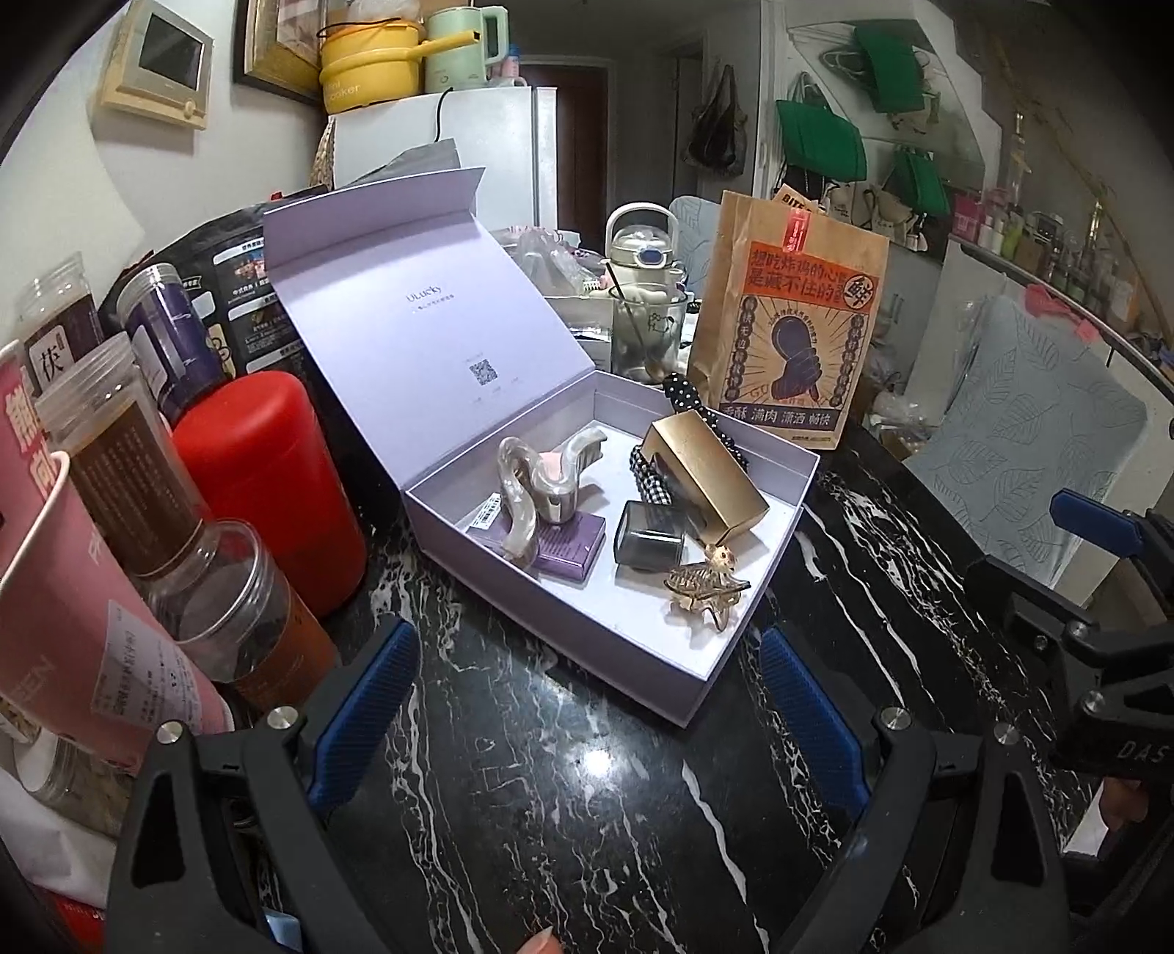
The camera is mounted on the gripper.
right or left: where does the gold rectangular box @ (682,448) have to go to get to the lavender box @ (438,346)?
left
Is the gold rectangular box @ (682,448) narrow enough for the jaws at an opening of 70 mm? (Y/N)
Y
